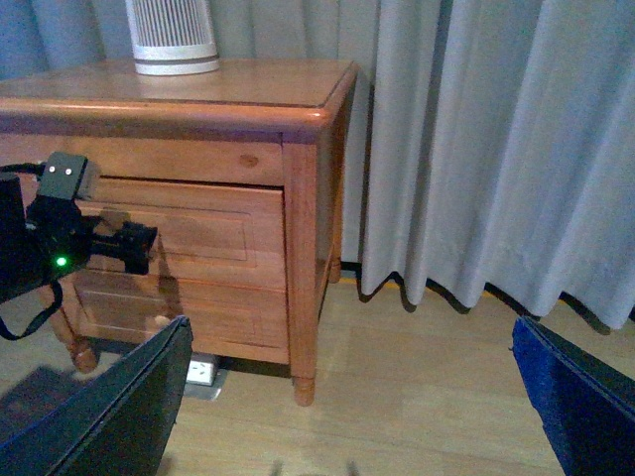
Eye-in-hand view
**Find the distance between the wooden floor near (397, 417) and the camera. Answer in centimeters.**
Maybe 66.9 centimeters.

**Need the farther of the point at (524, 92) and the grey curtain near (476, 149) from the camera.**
That's the grey curtain near (476, 149).

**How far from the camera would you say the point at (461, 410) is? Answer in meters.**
Close to 0.681 meters.

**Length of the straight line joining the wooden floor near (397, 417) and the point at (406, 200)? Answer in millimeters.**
roughly 424 millimeters

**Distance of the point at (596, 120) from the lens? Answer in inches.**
Roughly 25.8 inches from the viewpoint.

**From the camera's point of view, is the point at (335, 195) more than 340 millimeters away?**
yep

